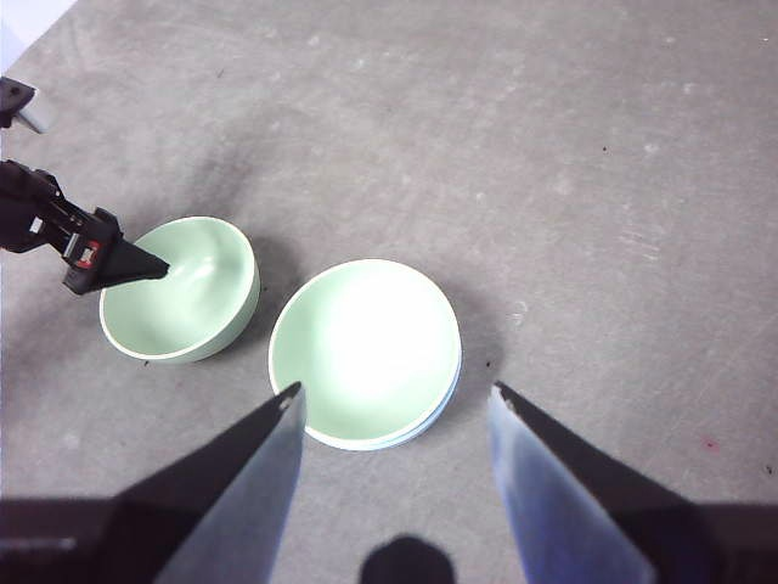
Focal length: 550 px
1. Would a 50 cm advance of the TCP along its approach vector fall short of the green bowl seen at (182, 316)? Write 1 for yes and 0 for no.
0
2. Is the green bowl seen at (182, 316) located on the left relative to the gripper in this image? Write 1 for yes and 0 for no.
1
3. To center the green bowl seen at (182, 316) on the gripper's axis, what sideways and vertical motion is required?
left: 19.5 cm; down: 13.1 cm
